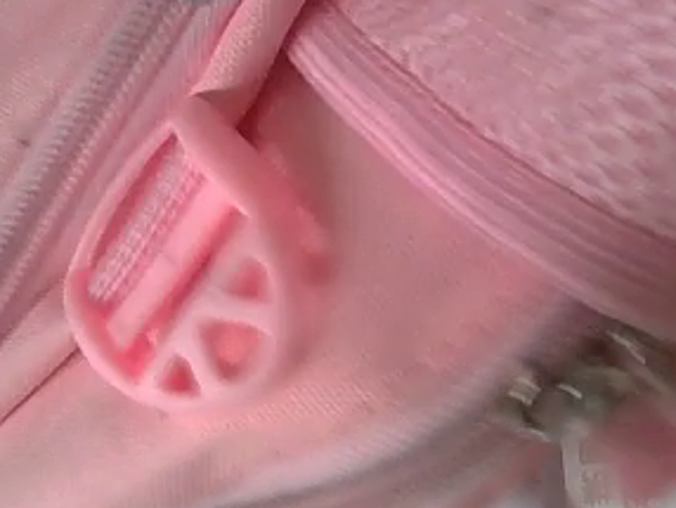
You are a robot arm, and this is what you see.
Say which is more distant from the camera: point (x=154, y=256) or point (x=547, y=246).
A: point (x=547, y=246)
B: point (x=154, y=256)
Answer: B
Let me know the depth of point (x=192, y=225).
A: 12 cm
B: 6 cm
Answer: A
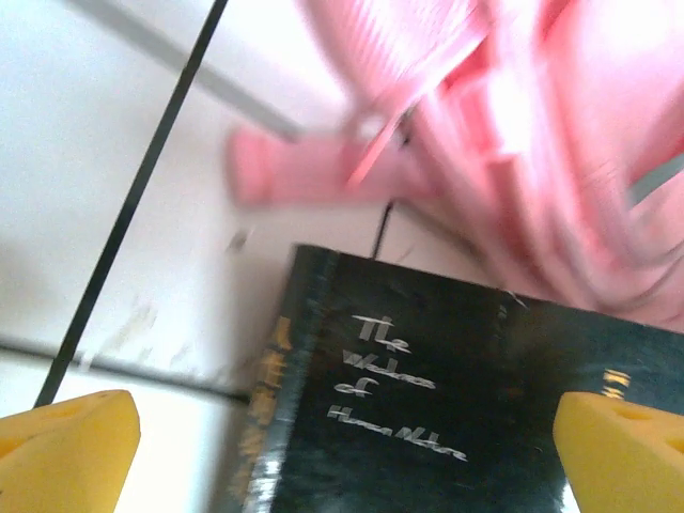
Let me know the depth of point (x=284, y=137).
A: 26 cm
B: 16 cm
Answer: B
